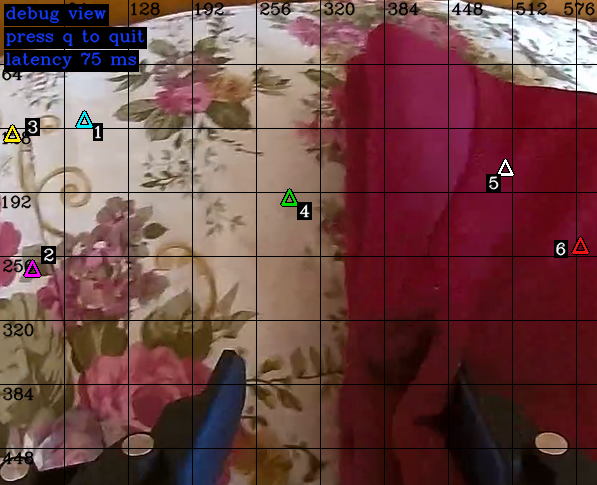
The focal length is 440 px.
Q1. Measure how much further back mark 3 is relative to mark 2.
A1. Just about 42 millimeters.

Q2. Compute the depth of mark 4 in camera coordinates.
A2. The camera is 207 millimeters from mark 4.

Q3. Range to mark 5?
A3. Somewhere near 159 millimeters.

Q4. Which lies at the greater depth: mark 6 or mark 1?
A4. Mark 1.

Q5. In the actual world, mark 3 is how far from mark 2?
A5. Just about 95 millimeters.

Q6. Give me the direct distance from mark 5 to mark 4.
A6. Roughly 99 millimeters.

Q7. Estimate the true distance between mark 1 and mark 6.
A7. Just about 243 millimeters.

